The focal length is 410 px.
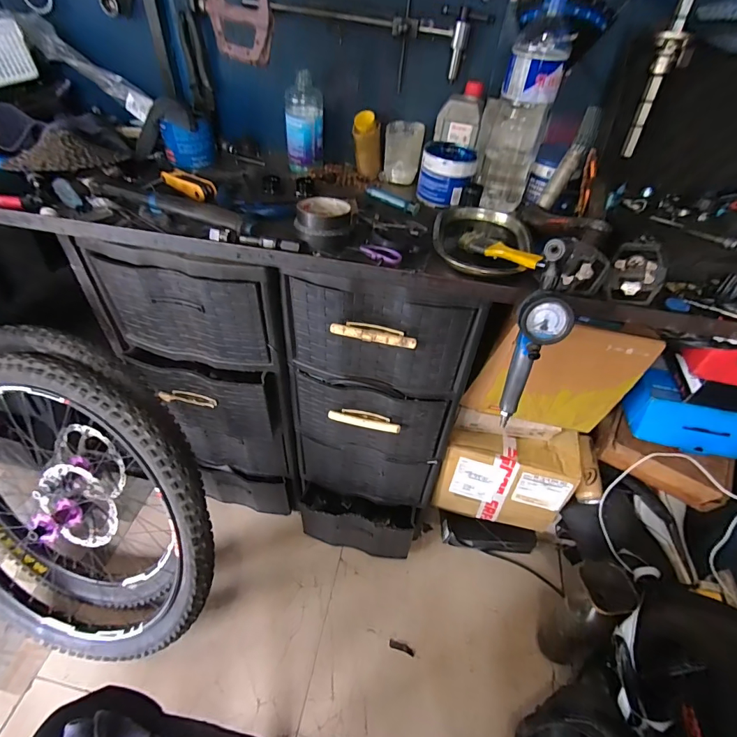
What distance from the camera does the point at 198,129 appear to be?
0.780 metres

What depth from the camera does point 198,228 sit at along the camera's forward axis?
0.639m

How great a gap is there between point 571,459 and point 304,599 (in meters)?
0.729

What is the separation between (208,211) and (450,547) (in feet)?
3.323

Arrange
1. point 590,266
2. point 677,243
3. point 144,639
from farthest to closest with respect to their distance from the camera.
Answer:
1. point 144,639
2. point 677,243
3. point 590,266

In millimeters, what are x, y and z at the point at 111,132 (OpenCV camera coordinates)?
(-485, -444, 780)

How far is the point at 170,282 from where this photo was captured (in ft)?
2.231

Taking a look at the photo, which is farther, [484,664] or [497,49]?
[484,664]

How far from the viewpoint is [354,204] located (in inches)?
26.39

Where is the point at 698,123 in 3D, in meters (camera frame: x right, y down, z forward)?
(0.565, -0.420, 0.707)

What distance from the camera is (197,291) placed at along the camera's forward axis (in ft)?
2.235

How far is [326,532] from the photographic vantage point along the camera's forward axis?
108.0 centimetres

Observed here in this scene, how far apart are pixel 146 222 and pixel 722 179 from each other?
0.997 m

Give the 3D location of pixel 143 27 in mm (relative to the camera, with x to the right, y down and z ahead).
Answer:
(-420, -636, 771)

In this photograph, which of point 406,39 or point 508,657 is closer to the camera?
point 406,39

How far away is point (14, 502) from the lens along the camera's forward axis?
1.053 meters

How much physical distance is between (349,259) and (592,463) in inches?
28.14

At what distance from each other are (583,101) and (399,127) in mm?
335

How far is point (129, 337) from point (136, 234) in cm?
26.3

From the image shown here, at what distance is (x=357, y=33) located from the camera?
740 millimetres

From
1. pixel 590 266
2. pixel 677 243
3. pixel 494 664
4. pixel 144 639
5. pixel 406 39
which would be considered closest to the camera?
pixel 590 266

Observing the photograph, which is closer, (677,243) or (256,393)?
(677,243)

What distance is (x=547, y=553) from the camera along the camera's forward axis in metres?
1.163
